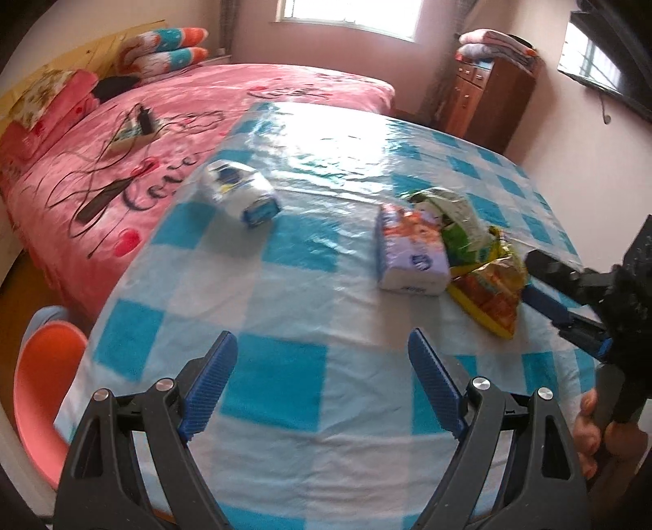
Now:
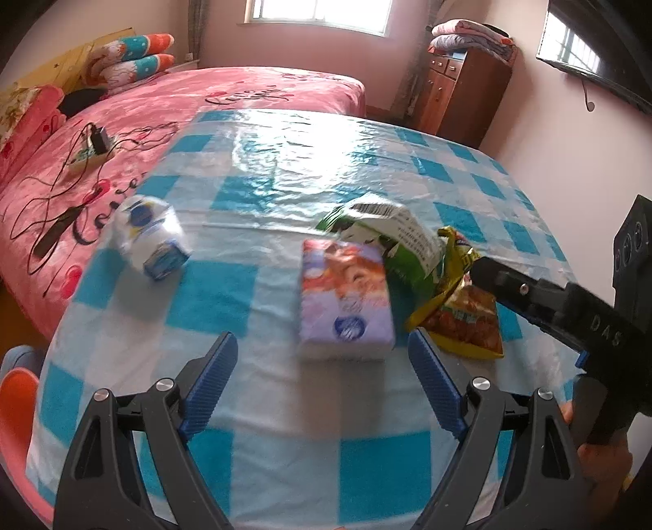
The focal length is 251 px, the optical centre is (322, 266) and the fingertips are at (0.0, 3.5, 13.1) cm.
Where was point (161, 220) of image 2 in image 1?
[251, 180]
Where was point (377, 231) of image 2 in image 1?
[441, 209]
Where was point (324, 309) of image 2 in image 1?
[402, 248]
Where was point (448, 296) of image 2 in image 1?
[479, 267]
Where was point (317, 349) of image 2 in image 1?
[396, 278]
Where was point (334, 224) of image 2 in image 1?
[411, 197]
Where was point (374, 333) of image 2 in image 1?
[438, 267]
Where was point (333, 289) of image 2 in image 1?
[407, 236]
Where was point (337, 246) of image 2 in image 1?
[405, 210]
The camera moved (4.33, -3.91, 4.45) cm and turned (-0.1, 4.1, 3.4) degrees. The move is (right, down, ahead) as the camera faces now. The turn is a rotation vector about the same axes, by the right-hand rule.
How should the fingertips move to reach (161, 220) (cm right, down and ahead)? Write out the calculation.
Same point in image 1: (251, 180)
Lens distortion: too large to triangulate
Estimated depth ≈ 16.4 cm
Right of the camera ≈ -12.6 cm
Down from the camera ≈ -3.6 cm
Offset = (right, down, depth) − fingertips = (-12.6, -3.6, 16.4) − (0.0, 3.5, 13.1) = (-12.6, -7.1, 3.3) cm
If I closed now, would that point be between the fingertips? no
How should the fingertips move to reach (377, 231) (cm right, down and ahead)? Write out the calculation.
Same point in image 1: (441, 209)
Lens distortion: too large to triangulate
Estimated depth ≈ 17.1 cm
Right of the camera ≈ 3.9 cm
Down from the camera ≈ -2.5 cm
Offset = (right, down, depth) − fingertips = (3.9, -2.5, 17.1) − (0.0, 3.5, 13.1) = (3.9, -6.0, 4.0) cm
If I closed now, would that point be between the fingertips? no
